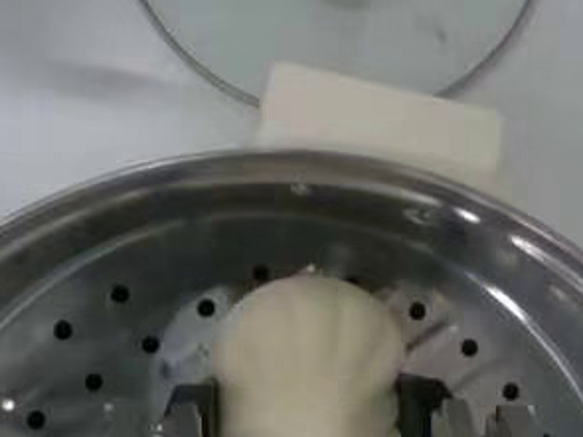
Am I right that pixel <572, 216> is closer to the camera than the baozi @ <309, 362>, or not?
nope

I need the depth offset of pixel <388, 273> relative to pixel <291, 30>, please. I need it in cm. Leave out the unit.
-16.7

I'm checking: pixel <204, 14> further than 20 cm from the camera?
yep

